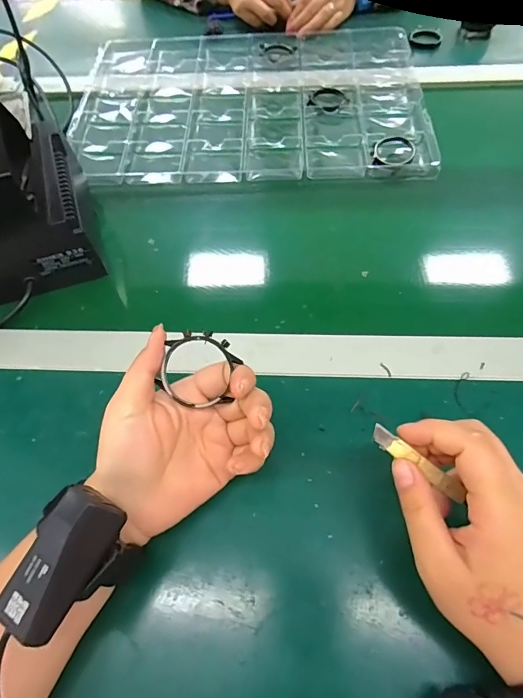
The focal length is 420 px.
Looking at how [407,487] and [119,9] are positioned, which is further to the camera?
[119,9]

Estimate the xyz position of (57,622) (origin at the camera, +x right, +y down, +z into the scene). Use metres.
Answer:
(-0.100, 0.134, 0.206)

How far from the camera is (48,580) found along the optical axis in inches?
7.89

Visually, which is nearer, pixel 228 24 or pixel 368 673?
pixel 368 673

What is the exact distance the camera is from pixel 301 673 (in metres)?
0.252

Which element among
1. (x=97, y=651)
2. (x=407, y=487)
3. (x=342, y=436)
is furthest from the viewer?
(x=342, y=436)

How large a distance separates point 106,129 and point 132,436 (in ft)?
1.521

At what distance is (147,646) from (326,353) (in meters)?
0.240

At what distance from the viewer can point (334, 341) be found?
0.359 metres

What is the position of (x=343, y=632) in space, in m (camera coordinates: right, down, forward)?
(0.051, 0.176, 0.261)

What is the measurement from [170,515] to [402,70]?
62.8cm

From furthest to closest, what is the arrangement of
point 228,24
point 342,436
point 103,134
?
point 228,24 → point 103,134 → point 342,436

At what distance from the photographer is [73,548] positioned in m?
0.205

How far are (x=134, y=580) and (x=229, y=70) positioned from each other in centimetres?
63.4

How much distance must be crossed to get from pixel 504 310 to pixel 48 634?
146.2cm

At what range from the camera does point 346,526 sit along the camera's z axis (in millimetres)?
289

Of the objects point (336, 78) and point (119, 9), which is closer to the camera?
point (336, 78)

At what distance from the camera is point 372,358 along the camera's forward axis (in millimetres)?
351

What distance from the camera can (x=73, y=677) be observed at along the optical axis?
250mm

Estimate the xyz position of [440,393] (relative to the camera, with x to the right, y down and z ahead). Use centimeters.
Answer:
(14.3, 3.6, 33.6)

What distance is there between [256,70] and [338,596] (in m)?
0.644

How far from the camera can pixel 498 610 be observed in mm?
202

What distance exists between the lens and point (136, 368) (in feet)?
0.848
